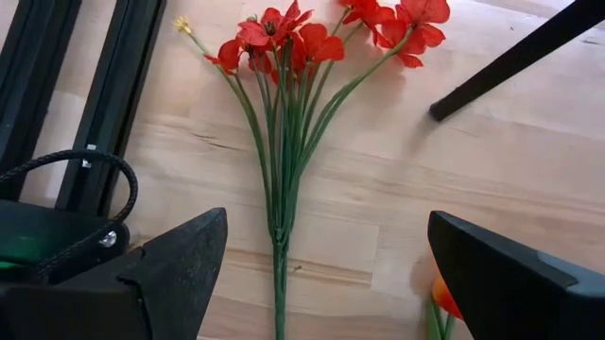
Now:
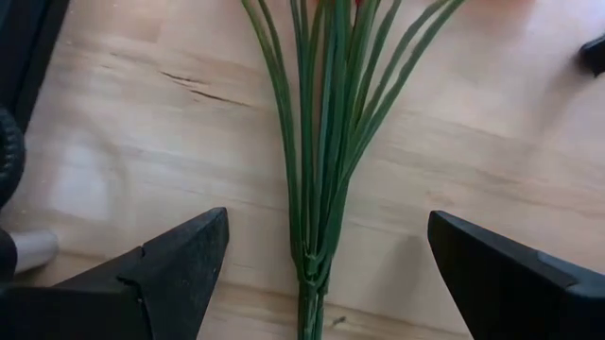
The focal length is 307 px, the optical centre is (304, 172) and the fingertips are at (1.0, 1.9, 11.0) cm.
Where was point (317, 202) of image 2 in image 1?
[282, 202]
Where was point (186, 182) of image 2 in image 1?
[207, 195]
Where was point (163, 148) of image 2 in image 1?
[194, 176]
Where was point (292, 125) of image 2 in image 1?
[266, 159]
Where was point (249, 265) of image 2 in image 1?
[244, 238]
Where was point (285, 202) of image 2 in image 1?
[264, 202]
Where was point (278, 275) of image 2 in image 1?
[261, 243]
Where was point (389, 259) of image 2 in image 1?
[326, 232]
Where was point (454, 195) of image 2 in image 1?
[362, 195]
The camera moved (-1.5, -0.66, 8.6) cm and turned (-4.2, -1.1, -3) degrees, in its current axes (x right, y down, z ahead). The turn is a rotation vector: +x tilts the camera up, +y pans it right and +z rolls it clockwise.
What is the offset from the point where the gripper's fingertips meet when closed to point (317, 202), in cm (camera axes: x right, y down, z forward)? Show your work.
Same point in image 1: (282, 202)
Lens distortion: small
Corrected for the turn = (282, 202) rotated by (4.2, 1.1, 3) degrees = (287, 178)
Shift in x = 287 - 317 = -30 px
Pixels from centre = 287 - 304 = -17 px
Depth = (focal length * move right - pixels from centre * move ahead) / shift = (307 * (-1.5) - (-17) * 8.6) / (-30) = (-460.5 - (-146.2)) / (-30) = -314.3 / (-30) = 10.5 cm
Right of the camera = (x - centre x) * depth / focal length = (317 - 304) * 10.5 / 307 = 0.4 cm
Down from the camera = (y - centre y) * depth / focal length = (202 - 172) * 10.5 / 307 = 1.0 cm
From the fingertips = (right, down, depth) - fingertips = (0.4, 1.0, 10.5) - (1.0, 1.9, 11.0) = (-0.6, -0.9, -0.5) cm
If I closed now, would that point be between the fingertips? yes
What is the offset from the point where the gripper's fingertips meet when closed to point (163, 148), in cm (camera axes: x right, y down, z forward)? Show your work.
Same point in image 1: (194, 176)
Lens distortion: small
Corrected for the turn = (194, 176) rotated by (4.2, 1.1, 3) degrees = (201, 148)
Shift in x = 201 - 163 = 38 px
Pixels from centre = 201 - 304 = -103 px
Depth = (focal length * move right - pixels from centre * move ahead) / shift = (307 * (-1.5) - (-103) * 8.6) / 38 = (-460.5 - (-885.8)) / 38 = 425.3 / 38 = 11.2 cm
Right of the camera = (x - centre x) * depth / focal length = (163 - 304) * 11.2 / 307 = -5.1 cm
Down from the camera = (y - centre y) * depth / focal length = (148 - 172) * 11.2 / 307 = -0.9 cm
From the fingertips = (right, down, depth) - fingertips = (-5.1, -0.9, 11.2) - (1.0, 1.9, 11.0) = (-6.1, -2.8, 0.2) cm
If I closed now, would that point be between the fingertips? no
